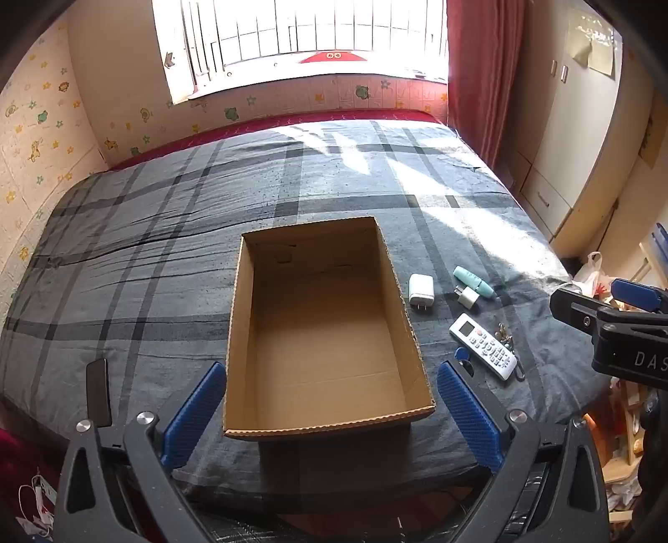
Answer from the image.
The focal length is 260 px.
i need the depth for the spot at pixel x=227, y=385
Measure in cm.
25.3
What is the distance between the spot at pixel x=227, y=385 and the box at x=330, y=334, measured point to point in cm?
19.2
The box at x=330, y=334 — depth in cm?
40.4
